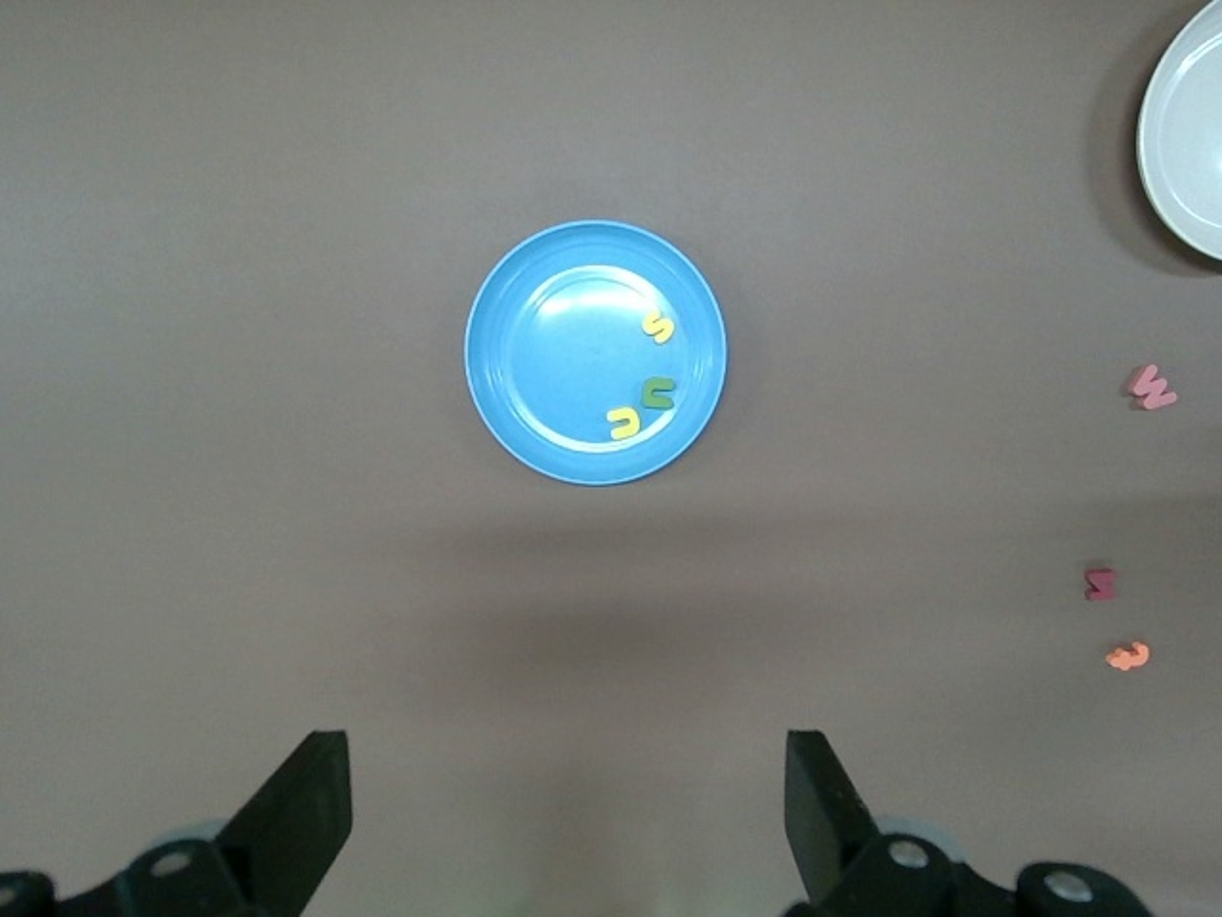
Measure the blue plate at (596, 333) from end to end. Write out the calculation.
True size ≈ 19.7 cm
Edge pixels: (596, 222), (596, 484)
Apparent size = 484 - 222 = 262 px
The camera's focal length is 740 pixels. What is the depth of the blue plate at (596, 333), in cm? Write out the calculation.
Depth = focal length * true size / apparent size = 740 * 19.7 / 262 = 55.6 cm
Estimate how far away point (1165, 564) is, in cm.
59.9
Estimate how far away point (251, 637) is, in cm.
62.5
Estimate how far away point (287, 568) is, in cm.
61.4
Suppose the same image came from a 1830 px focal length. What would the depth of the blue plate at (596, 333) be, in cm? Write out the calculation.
Depth = focal length * true size / apparent size = 1830 * 19.7 / 262 = 137.6 cm
